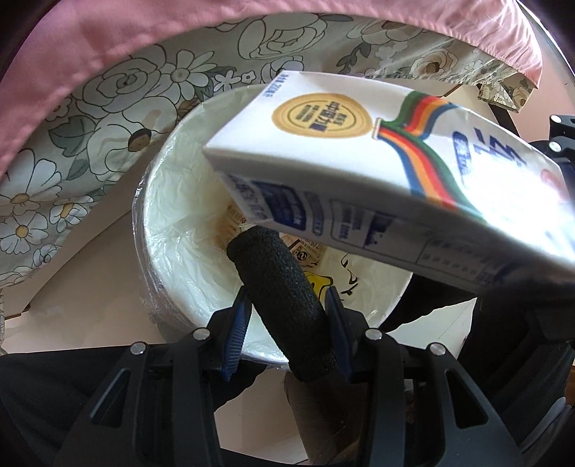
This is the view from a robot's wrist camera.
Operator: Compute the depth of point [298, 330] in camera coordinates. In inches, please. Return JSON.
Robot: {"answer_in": 3.8}
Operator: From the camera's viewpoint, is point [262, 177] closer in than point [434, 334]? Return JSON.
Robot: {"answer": true}
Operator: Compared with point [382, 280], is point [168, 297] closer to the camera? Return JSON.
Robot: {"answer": true}
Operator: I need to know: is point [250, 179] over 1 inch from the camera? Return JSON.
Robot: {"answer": true}
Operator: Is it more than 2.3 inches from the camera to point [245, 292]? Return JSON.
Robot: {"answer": true}
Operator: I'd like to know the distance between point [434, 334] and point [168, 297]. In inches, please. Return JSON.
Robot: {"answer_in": 29.4}
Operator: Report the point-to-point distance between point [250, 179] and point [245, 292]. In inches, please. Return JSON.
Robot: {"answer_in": 2.9}
